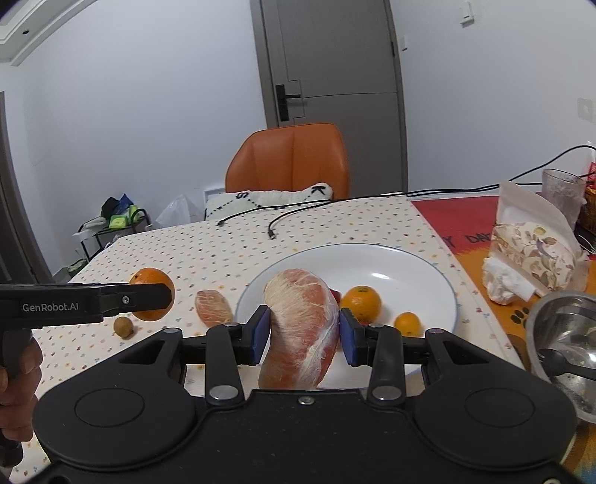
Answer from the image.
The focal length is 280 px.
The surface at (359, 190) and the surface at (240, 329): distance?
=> 179 cm.
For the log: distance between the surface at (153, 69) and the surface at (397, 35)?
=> 159 cm.
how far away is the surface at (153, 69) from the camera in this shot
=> 137 cm.
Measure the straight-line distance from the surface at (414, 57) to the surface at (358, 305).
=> 156 cm.
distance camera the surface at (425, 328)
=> 22 cm.
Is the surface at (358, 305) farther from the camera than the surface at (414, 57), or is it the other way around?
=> The surface at (414, 57).
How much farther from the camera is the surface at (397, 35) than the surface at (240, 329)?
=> 120 cm.
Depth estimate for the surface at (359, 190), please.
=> 181 cm.
